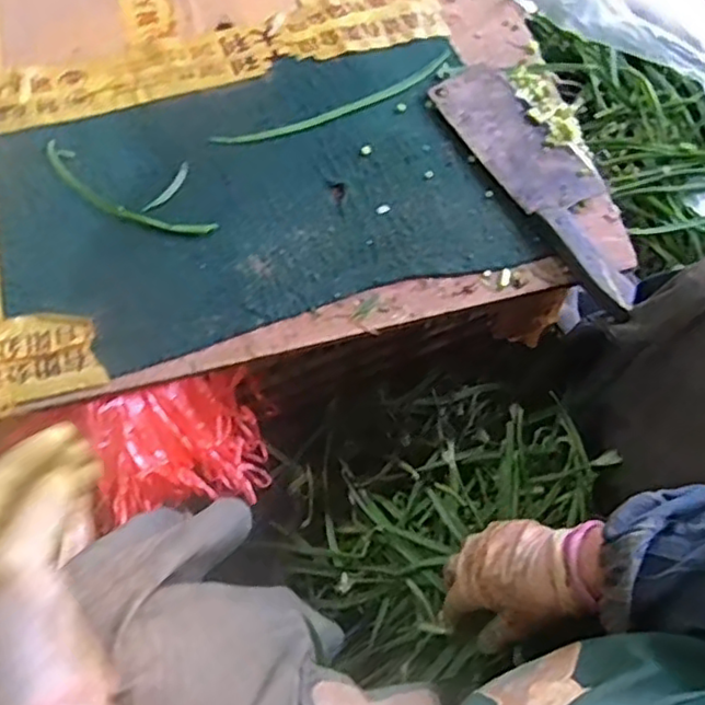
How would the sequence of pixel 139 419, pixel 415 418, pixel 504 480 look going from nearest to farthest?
pixel 139 419 → pixel 504 480 → pixel 415 418

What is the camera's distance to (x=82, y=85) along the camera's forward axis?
691 mm

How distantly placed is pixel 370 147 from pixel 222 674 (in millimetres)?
457

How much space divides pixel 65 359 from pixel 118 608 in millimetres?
233

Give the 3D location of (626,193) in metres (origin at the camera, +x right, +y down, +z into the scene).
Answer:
(0.289, -0.167, 0.745)

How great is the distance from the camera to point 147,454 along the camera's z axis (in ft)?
1.899

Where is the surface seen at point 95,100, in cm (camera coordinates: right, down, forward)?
(-24.3, -23.9, 68.1)

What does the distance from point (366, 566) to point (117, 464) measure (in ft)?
0.839

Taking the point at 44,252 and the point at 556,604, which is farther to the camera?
the point at 44,252

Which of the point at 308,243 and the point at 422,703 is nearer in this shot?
the point at 422,703

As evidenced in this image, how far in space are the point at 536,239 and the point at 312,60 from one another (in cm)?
28.7

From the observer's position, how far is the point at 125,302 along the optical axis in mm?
588

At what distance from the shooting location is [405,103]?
2.226ft

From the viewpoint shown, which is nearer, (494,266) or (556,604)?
(556,604)

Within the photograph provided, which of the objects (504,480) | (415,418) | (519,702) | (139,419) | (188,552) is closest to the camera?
(519,702)

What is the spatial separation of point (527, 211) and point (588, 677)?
1.242 ft

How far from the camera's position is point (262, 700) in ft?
1.375

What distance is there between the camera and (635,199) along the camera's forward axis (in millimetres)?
738

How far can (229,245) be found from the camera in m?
0.610

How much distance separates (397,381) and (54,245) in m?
0.413

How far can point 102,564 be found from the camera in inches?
17.40

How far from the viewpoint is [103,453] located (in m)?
0.569

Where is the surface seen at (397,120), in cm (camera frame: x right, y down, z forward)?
(4.3, -21.7, 66.9)
